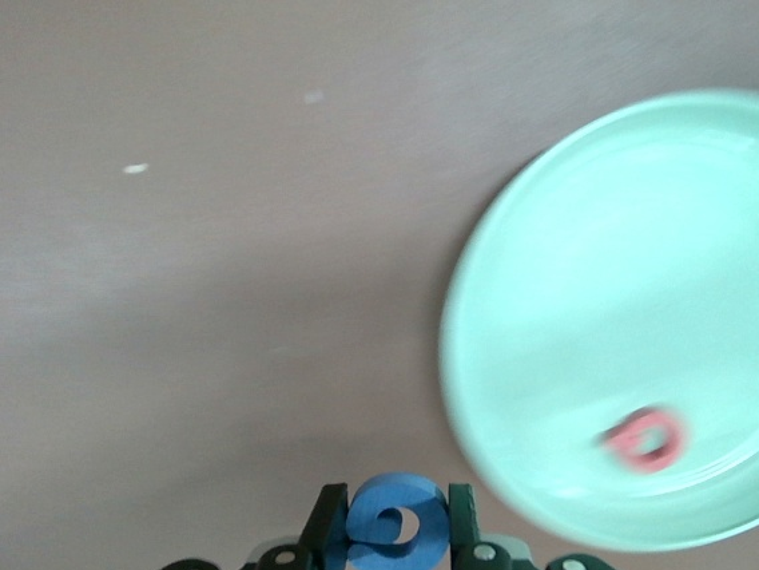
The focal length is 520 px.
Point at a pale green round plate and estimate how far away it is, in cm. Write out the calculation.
Pixel: (660, 268)
Endpoints: (647, 102), (647, 550)
Apparent size = 550 - 102 = 448 px
Actual size ≈ 19.6 cm
Depth = focal length * actual size / apparent size = 520 * 19.6 / 448 = 22.8 cm
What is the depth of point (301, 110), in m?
0.214
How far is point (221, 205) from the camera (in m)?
0.222
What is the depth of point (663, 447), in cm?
24.7
